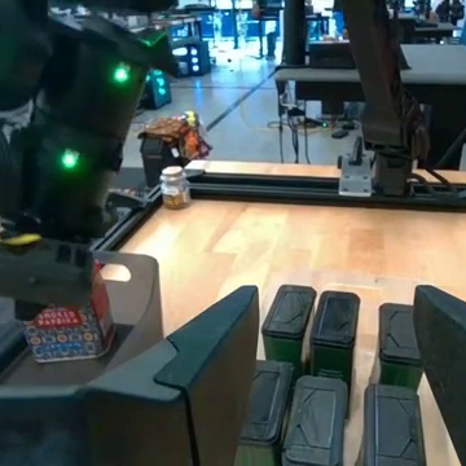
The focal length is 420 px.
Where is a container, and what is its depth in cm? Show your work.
Position in the image: (312, 445)
Edges: (291, 420), (343, 425)
Apparent size = sqrt((343 - 291)^2 + (425 - 420)^2) = 52 px
Real size ≈ 2.9 cm
Depth = focal length * real size / apparent size = 420 * 2.9 / 52 = 23.4 cm
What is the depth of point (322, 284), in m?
0.483
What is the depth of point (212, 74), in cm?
503.8
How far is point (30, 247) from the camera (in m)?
0.221
